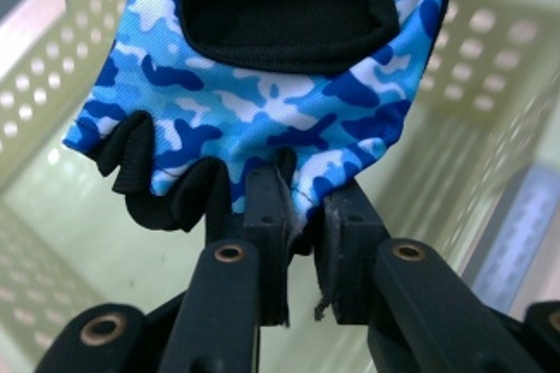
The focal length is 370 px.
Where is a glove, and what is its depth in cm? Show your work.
Location: (267, 59)
Opposite edges: (90, 95), (413, 95)
Size in the image = 413 - 90 = 323 px
Actual size ~ 7.7 cm
Depth = focal length * actual size / size in the image = 370 * 7.7 / 323 = 8.8 cm
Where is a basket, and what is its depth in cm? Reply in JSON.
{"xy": [30, 239], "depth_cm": 22.4}
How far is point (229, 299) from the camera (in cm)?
5.7
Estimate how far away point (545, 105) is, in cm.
12.9
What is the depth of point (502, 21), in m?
0.146
